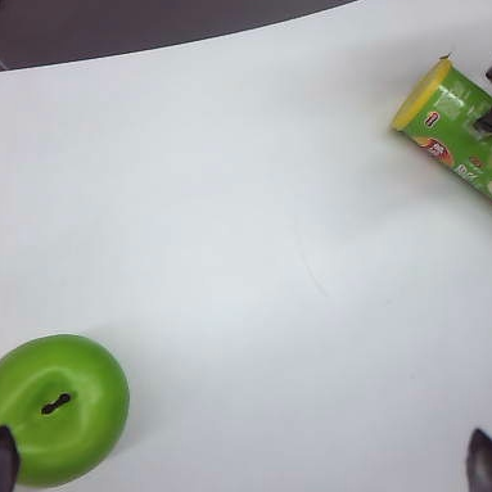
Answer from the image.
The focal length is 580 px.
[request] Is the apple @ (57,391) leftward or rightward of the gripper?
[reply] left
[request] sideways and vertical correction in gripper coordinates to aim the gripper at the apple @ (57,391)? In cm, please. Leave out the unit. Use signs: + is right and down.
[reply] (-11.8, +15.1)
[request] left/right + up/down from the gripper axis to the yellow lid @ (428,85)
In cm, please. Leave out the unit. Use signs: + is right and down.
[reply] (+11.3, +5.7)
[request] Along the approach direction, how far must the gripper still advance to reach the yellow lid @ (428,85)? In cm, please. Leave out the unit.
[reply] 40.0
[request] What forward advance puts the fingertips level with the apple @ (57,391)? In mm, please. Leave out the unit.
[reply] 160
